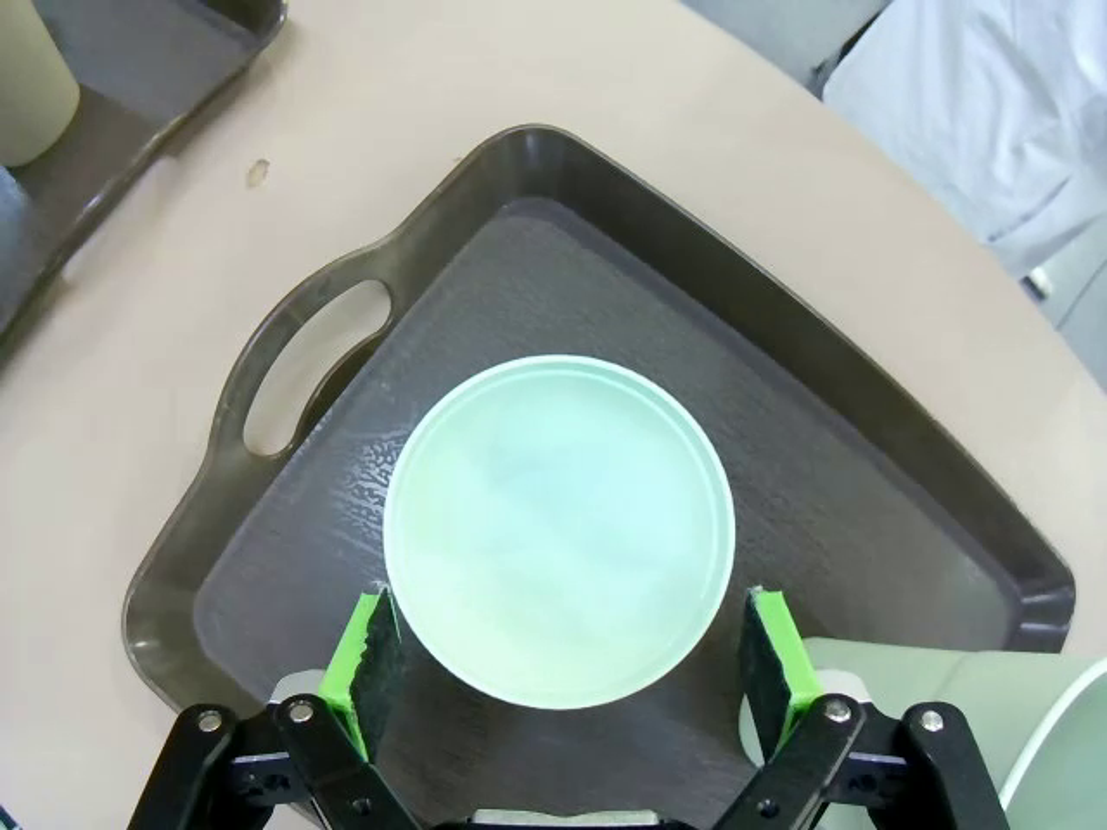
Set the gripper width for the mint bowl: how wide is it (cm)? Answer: The width of the mint bowl is 11.2 centimetres.
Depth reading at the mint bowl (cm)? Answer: The mint bowl appears at a camera distance of 21.7 centimetres.
